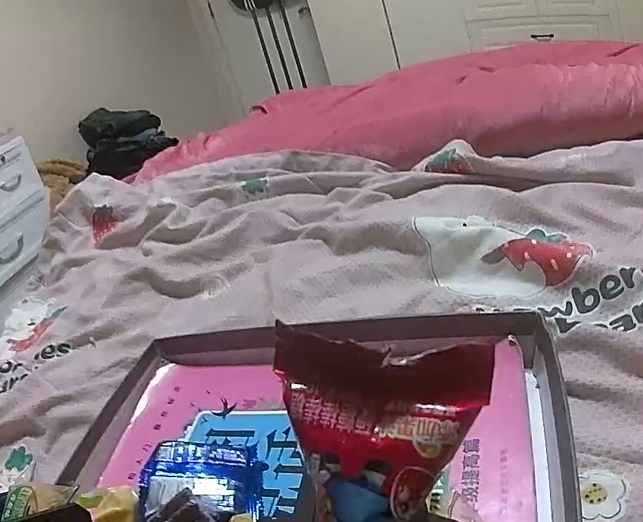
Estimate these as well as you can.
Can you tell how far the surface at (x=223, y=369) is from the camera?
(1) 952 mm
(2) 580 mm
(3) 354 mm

(3) 354 mm

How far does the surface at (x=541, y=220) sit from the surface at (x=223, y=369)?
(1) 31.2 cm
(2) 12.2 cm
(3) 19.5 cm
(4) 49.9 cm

(1) 31.2 cm

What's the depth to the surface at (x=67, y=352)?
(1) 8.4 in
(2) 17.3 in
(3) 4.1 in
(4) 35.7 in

(2) 17.3 in

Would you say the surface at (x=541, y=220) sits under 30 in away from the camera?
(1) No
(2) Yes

(2) Yes

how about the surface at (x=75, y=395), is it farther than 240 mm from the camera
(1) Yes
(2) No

(1) Yes

